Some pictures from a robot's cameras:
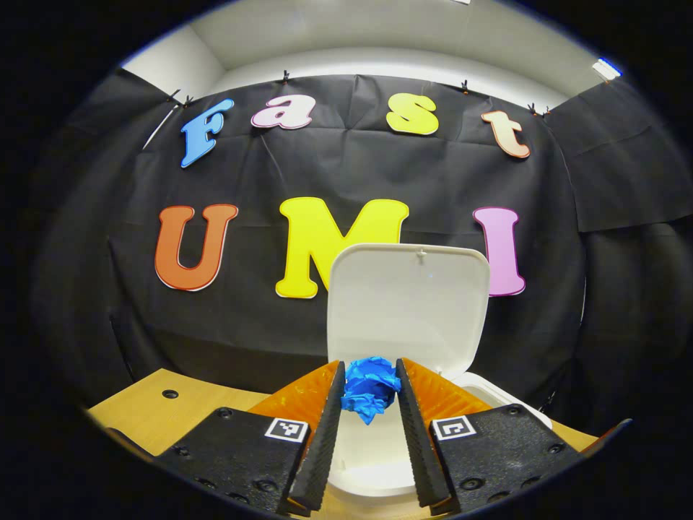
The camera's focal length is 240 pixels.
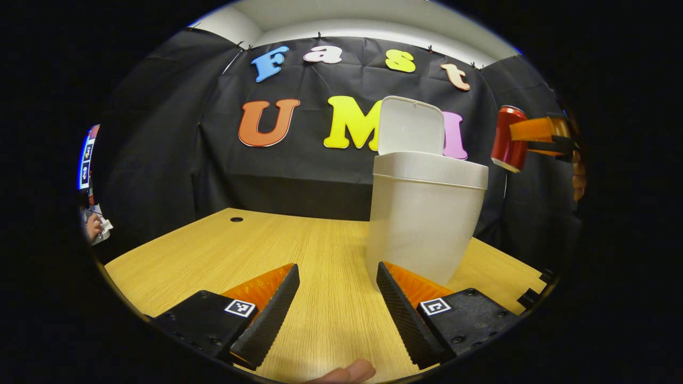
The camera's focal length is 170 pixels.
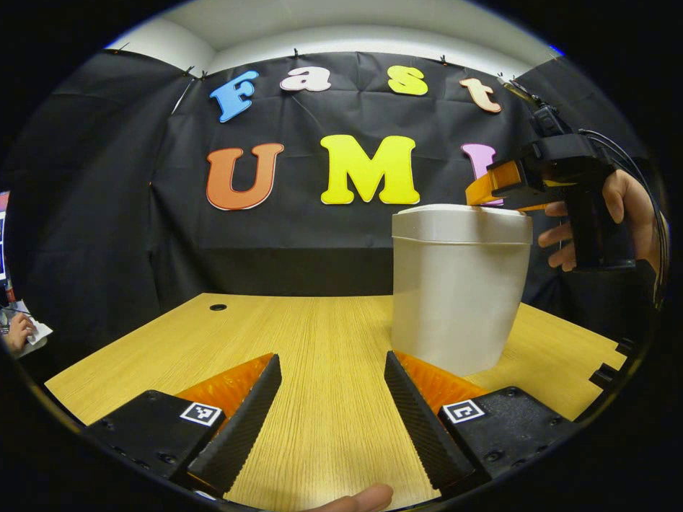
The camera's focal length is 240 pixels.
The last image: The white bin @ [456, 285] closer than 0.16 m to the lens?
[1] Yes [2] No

[2] No

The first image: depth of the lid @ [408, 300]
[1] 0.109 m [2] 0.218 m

[2] 0.218 m

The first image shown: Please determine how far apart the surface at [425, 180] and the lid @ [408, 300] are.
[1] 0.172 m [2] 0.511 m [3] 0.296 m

[2] 0.511 m

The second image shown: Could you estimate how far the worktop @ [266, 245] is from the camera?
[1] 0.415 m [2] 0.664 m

[1] 0.415 m

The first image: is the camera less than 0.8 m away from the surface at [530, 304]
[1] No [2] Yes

[2] Yes

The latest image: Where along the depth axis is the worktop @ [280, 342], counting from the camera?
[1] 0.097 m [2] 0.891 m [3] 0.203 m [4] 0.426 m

[4] 0.426 m

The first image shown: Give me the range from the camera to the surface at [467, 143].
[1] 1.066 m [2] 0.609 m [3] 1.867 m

[2] 0.609 m

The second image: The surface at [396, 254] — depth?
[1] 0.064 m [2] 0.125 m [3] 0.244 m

[3] 0.244 m

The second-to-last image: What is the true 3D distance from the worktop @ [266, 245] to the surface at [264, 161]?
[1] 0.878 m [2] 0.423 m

[2] 0.423 m

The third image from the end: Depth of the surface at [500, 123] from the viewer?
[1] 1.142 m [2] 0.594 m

[2] 0.594 m

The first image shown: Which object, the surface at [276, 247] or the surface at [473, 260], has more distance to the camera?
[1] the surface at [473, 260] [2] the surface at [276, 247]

[2] the surface at [276, 247]

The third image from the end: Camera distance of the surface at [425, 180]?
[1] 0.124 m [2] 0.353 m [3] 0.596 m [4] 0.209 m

[3] 0.596 m

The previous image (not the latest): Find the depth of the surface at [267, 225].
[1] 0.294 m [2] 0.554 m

[2] 0.554 m

